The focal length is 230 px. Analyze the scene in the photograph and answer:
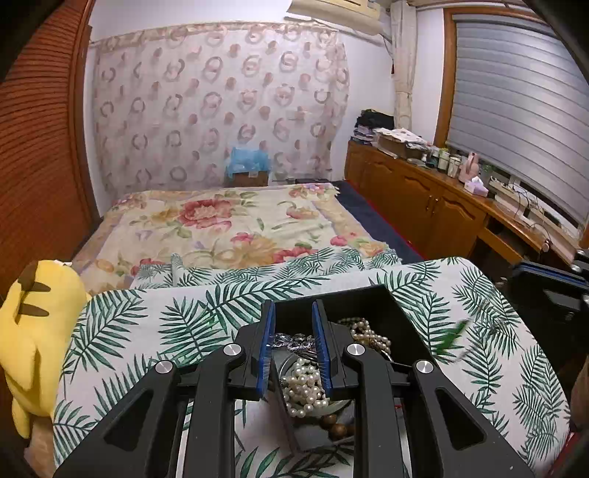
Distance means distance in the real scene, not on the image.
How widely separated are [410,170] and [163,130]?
6.445 ft

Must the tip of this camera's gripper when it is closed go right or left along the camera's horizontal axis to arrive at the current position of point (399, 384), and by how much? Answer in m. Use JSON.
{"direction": "right", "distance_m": 0.037}

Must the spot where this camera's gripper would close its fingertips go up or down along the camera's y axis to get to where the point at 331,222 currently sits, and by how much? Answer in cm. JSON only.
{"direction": "up", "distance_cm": 16.4}

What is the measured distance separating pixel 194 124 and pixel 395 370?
202.1cm

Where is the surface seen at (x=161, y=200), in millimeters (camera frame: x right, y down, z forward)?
(-725, -270, 1066)

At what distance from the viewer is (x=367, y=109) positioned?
186.6 cm

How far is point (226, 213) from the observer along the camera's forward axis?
103.7 cm

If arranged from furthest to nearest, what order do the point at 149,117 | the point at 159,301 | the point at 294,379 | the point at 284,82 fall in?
the point at 284,82 > the point at 149,117 > the point at 159,301 > the point at 294,379

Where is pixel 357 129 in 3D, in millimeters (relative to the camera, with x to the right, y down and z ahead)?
(625, -1192, 1957)

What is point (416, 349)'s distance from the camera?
0.169 m

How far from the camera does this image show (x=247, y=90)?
1.523 metres

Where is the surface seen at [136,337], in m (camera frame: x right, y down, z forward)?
(-0.178, 0.098, 0.196)

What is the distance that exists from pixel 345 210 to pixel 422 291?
92.3 cm

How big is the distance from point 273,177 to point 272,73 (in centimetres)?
98.5

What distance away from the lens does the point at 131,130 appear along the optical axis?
1331 millimetres

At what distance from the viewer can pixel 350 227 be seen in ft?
3.343

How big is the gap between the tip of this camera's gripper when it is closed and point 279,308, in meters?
0.068

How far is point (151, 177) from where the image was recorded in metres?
1.633

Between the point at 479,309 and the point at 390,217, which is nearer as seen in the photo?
the point at 479,309

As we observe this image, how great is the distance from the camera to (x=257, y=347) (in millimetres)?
84

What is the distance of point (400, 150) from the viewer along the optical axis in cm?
147.3

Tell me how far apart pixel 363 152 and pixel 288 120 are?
2.432 ft

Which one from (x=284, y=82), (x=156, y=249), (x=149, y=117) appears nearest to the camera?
(x=156, y=249)

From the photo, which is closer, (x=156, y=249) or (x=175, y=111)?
(x=156, y=249)

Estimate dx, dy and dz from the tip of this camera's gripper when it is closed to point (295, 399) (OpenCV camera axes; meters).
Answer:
(0.002, 0.086, 0.024)

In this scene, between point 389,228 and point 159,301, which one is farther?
point 389,228

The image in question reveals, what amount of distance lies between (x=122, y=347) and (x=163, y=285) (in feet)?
1.486
